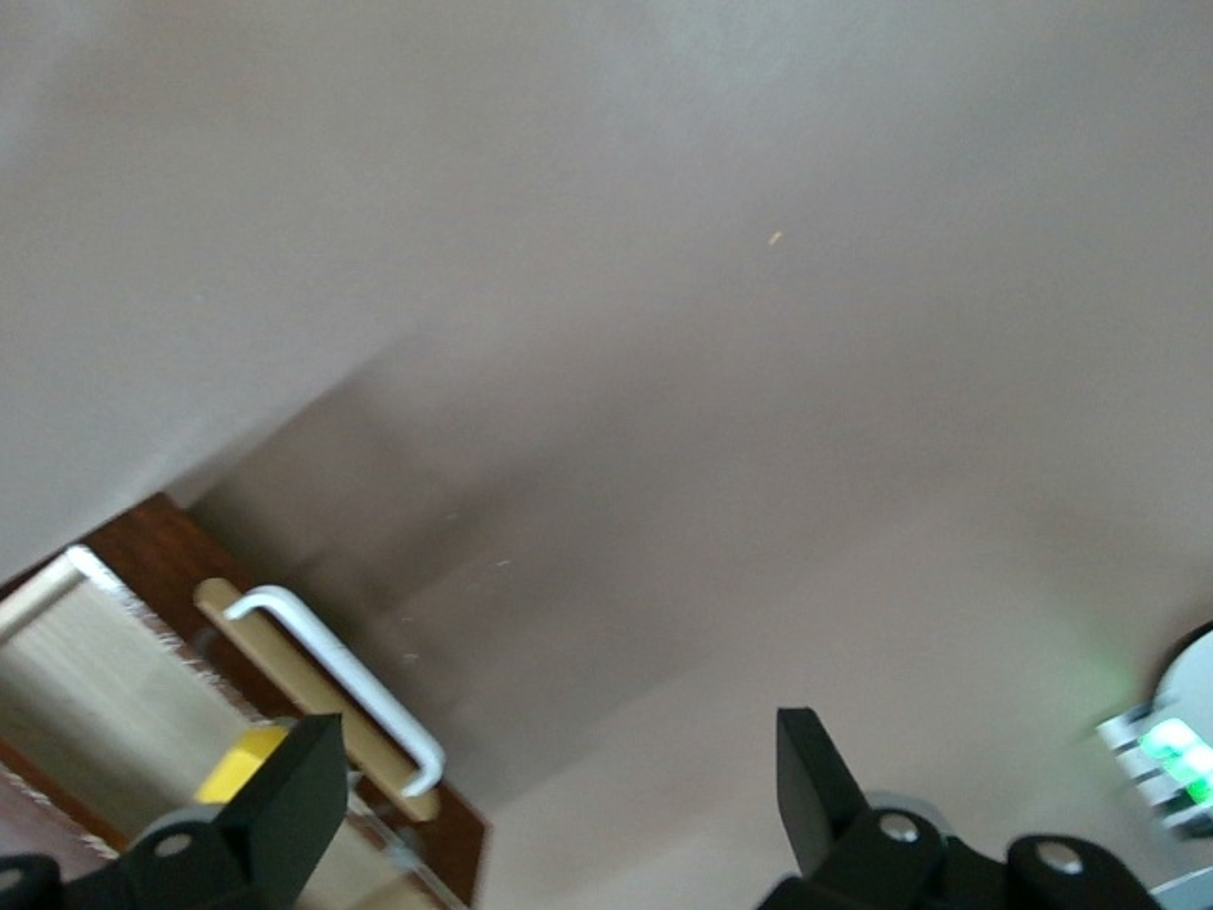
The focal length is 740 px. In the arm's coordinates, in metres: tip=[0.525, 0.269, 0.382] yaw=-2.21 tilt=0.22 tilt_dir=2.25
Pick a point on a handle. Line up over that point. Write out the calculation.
Handle: at (271, 598)
Going straight down, the gripper lands at: (618, 368)
Error right in the image ≈ -0.198 m
Error up in the image ≈ -0.100 m
Image right, in the arm's axes = (cos(yaw), sin(yaw)) = (cos(-2.21), sin(-2.21)) = (-0.597, -0.803)
Image up, in the arm's axes = (-sin(yaw), cos(yaw)) = (0.803, -0.597)
Move = error right × image right + error up × image up = -0.198 × (-0.597, -0.803) + (-0.100) × (0.803, -0.597) = (0.038, 0.219) m
New position = tip + move = (0.525, 0.269) + (0.038, 0.219) = (0.563, 0.488) m
Length of the move = √(0.038² + 0.219²) = 0.222 m
Lined up already (within 0.02 m)? 0.222 ≥ 0.02, so no
